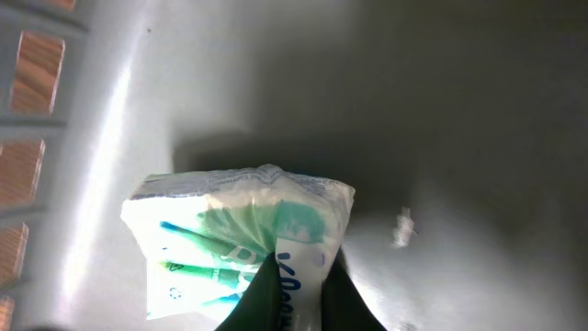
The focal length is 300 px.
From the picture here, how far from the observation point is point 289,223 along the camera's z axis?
75 millimetres

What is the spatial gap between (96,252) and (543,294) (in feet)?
0.58

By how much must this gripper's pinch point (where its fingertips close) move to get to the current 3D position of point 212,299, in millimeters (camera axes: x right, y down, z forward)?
(-26, 9, 0)

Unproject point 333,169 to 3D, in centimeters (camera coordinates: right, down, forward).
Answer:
(1.3, 0.1, 10.6)

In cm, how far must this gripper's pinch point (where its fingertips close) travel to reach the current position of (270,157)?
4.1

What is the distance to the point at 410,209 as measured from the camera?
0.10m

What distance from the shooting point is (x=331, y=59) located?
101mm

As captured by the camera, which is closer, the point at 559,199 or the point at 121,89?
the point at 559,199

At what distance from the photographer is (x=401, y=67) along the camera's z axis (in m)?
0.10

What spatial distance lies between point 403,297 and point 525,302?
40 millimetres

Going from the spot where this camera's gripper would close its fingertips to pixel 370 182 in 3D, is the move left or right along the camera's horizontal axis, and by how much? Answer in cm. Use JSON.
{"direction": "right", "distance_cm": 2.7}

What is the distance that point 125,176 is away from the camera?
123mm

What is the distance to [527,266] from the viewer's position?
10.0 cm

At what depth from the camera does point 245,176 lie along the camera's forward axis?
0.283 feet

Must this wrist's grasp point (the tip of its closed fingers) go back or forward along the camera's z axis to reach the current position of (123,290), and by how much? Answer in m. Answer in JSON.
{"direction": "forward", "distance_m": 0.038}

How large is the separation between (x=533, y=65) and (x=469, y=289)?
3.01 inches

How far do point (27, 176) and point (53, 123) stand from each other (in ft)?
0.07

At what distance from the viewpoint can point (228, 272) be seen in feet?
0.30

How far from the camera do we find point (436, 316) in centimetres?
10.8

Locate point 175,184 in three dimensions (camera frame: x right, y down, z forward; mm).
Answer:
(-38, 6, 93)

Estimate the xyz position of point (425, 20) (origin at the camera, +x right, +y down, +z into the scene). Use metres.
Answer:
(0.041, -0.046, 0.094)

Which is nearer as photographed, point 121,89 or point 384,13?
point 384,13

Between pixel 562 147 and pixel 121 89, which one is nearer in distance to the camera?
pixel 562 147

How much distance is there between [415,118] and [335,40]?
37mm

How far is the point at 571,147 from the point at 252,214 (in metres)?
0.10
